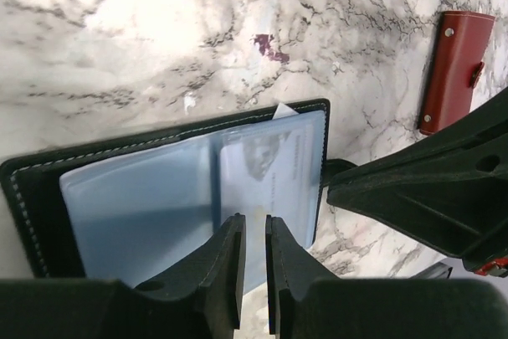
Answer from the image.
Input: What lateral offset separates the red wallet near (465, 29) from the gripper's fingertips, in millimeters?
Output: Just about 168 mm to the right.
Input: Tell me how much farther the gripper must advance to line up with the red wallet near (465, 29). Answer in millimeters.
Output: 187 mm.
